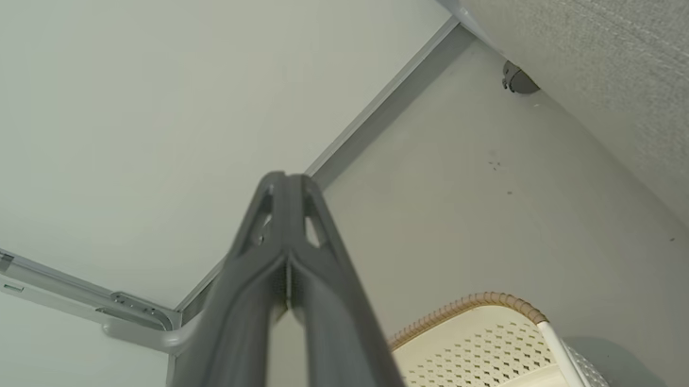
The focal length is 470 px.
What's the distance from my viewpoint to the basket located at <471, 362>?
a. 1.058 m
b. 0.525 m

b

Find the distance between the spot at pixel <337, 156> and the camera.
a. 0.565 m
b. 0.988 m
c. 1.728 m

b

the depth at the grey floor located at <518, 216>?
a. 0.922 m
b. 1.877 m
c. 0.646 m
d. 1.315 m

c

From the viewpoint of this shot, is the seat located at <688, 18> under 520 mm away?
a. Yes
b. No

a

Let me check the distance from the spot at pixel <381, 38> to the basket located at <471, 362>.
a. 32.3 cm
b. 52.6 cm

b

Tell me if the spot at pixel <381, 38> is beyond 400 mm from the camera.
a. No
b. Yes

b

